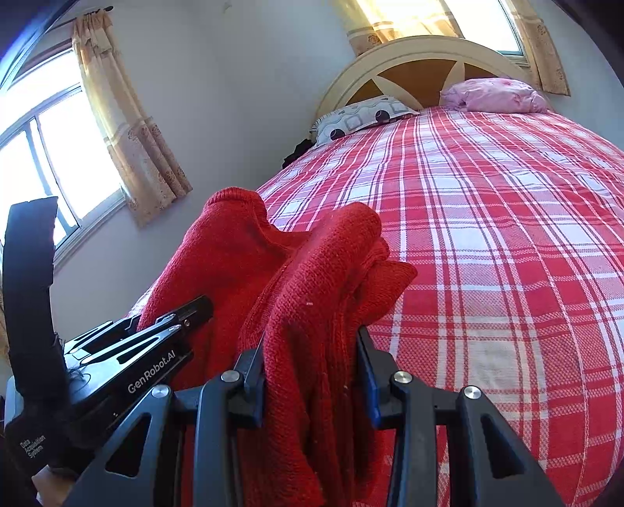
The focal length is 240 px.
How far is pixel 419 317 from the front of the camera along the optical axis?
0.645 ft

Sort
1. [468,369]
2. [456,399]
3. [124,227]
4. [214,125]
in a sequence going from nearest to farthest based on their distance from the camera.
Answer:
1. [456,399]
2. [468,369]
3. [124,227]
4. [214,125]

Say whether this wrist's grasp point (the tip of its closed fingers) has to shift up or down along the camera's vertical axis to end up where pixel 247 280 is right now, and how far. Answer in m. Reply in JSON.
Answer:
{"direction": "up", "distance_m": 0.027}

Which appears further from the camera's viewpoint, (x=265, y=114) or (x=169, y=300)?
(x=265, y=114)

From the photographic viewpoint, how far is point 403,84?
3.856ft

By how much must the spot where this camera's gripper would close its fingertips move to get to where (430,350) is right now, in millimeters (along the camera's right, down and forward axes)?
(92, 29, 39)

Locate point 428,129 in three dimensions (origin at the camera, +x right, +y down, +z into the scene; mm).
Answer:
(430, -523, 716)

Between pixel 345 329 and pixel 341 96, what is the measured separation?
1.845 m

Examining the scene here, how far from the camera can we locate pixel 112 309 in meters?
0.979

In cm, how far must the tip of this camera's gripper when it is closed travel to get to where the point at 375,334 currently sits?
9.3

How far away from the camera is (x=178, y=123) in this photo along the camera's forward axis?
1.227 metres

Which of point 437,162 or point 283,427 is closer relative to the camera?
point 283,427

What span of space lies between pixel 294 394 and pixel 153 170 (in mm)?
1436

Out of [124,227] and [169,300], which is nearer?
[169,300]

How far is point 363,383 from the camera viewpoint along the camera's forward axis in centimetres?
8.4

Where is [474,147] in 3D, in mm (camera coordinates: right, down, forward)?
(411, -311, 453)

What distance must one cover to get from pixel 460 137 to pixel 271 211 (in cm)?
60.5

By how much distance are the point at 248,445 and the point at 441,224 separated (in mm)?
312

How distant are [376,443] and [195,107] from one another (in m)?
2.001

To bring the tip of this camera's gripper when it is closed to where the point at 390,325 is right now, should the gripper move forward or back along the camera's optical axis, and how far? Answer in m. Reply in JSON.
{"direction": "forward", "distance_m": 0.075}

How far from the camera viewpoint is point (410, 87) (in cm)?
116.9

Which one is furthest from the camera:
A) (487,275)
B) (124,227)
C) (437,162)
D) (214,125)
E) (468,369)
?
(214,125)

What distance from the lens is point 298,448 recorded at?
7.1 cm

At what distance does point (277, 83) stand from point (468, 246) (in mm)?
2017

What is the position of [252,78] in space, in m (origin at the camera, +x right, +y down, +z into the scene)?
(-0.528, -1.631, 1.532)

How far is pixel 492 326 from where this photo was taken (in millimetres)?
155

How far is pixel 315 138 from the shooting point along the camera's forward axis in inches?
65.94
